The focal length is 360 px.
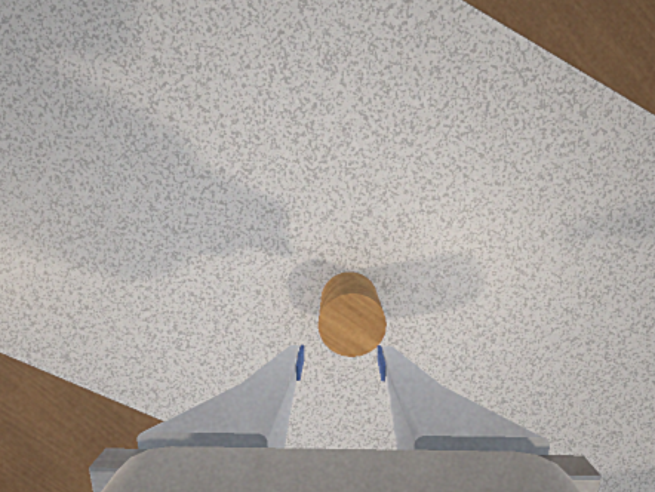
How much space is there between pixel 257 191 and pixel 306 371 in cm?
11.6

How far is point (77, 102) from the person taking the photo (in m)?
0.198

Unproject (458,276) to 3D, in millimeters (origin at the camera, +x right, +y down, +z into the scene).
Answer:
(79, 19, 213)

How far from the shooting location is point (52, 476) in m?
0.250

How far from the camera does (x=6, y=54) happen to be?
0.194m

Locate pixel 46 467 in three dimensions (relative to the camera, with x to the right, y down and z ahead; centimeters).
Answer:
(-19.6, 15.6, 24.9)

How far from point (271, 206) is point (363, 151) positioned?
0.197 ft

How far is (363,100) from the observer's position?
0.194m

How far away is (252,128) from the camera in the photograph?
19.9 centimetres

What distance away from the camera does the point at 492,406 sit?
23.0 cm

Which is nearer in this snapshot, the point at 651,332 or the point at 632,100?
the point at 632,100

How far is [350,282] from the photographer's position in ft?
0.635

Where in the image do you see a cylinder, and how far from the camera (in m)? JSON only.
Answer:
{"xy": [351, 316], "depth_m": 0.178}

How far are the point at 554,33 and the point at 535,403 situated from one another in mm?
217

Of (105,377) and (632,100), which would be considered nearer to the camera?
(632,100)

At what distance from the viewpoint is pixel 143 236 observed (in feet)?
0.697

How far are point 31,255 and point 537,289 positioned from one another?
0.994 feet
